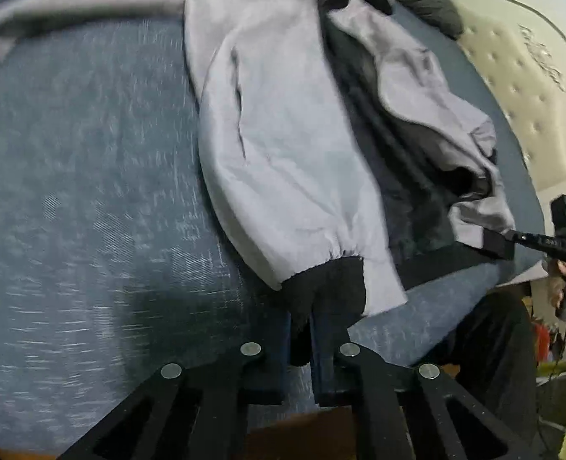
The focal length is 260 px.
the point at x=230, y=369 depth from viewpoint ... 6.6 cm
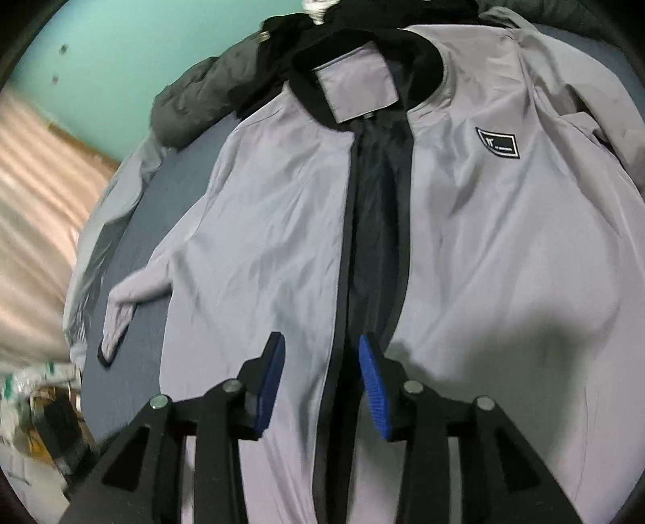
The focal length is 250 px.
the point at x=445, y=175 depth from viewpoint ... 13.0 cm
